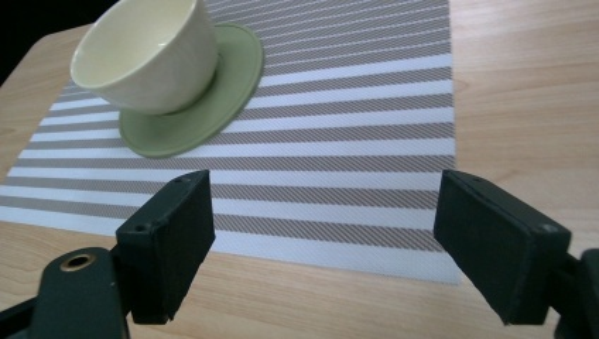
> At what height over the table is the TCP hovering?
I'd estimate 7.3 cm.
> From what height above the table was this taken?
The camera is at 17.1 cm.
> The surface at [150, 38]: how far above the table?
It's 3.4 cm up.
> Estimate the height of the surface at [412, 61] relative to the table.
Its height is 0.0 cm.
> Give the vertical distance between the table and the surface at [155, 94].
Its height is 4.5 cm.
